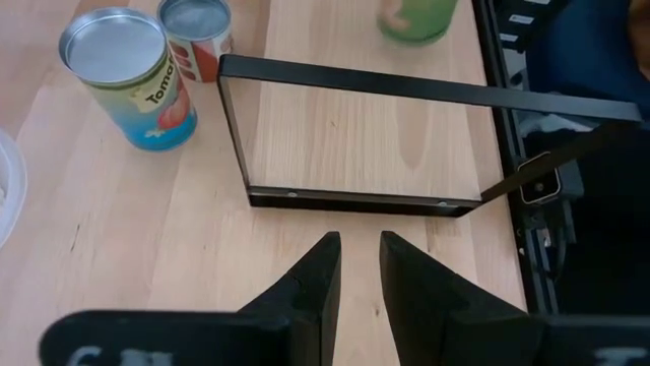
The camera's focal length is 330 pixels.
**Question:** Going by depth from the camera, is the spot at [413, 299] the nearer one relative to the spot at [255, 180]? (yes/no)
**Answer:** Yes.

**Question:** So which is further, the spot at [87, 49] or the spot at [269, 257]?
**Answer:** The spot at [269, 257].

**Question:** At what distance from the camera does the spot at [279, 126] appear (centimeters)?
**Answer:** ~28 cm.

